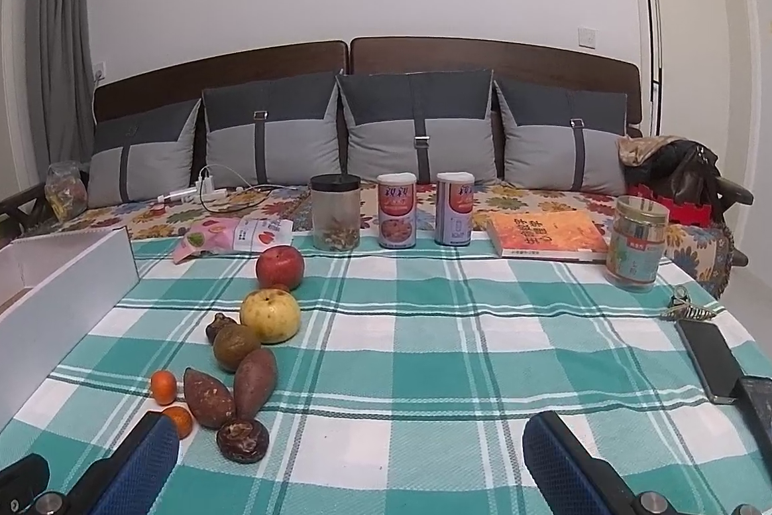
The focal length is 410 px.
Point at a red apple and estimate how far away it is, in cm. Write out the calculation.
Position in the image: (279, 268)
Endpoints: (256, 264), (304, 269)
Size in pixels = √((304 − 256)² + (269 − 264)²) = 48 px
Actual size ≈ 6.6 cm
Depth = focal length × actual size ÷ size in pixels = 410 × 6.6 ÷ 48 = 56.4 cm
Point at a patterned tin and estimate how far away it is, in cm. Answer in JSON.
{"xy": [637, 241], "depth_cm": 47.9}
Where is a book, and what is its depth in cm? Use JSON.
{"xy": [548, 234], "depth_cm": 64.4}
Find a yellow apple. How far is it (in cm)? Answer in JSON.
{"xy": [270, 314], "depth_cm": 43.2}
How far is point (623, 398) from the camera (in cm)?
32.4
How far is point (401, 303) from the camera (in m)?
0.516
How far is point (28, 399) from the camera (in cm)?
36.0
